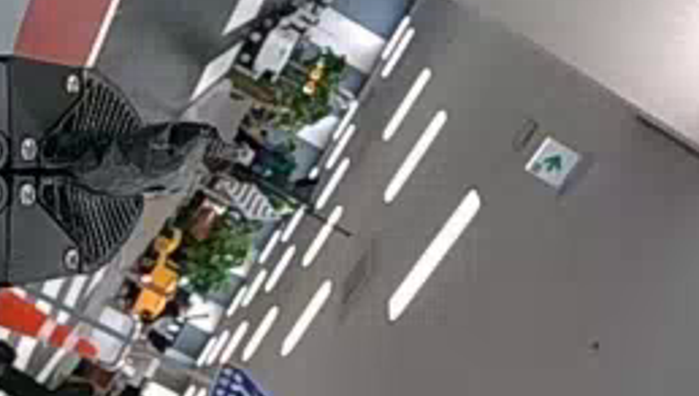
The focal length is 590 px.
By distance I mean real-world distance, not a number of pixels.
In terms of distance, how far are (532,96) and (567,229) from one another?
5.885 ft

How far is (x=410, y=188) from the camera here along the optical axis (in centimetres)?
651.8

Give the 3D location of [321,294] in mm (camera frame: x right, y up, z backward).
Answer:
(-368, -1215, -7493)

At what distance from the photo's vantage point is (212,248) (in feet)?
32.133

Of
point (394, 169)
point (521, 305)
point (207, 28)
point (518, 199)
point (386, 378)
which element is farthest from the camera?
point (394, 169)

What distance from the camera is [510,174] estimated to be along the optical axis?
4267mm

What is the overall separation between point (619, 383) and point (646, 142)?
1247mm

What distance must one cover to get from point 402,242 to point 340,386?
1.465 metres

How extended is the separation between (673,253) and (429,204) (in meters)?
3.297

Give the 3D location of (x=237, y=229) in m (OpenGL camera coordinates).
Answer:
(-1.915, -0.524, -9.935)

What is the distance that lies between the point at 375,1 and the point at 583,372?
11.928 metres

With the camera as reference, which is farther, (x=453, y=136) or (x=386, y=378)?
(x=453, y=136)

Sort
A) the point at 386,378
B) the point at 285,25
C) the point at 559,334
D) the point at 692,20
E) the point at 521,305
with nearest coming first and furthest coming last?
the point at 692,20 → the point at 559,334 → the point at 521,305 → the point at 386,378 → the point at 285,25

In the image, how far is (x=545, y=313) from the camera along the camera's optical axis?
301.1 centimetres

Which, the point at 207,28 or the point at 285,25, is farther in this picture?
the point at 285,25

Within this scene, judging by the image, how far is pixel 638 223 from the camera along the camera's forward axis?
2.684 meters

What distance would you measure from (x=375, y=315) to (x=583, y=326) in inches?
112.83

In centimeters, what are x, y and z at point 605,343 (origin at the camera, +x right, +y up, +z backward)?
(106.7, -60.4, -250.6)

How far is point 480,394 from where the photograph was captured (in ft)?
10.435

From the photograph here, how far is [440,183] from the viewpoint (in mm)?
5704

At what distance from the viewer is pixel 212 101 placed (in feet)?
27.653

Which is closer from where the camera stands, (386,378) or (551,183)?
(551,183)

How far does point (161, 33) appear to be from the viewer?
4.337 metres
